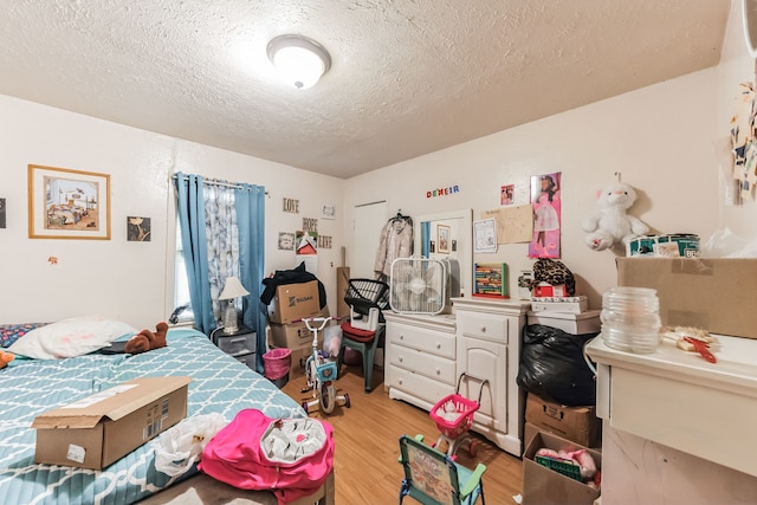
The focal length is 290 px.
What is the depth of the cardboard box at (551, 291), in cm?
193.8
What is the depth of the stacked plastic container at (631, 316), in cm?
69.2
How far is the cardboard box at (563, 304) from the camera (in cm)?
186.4
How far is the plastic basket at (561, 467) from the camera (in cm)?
141.9
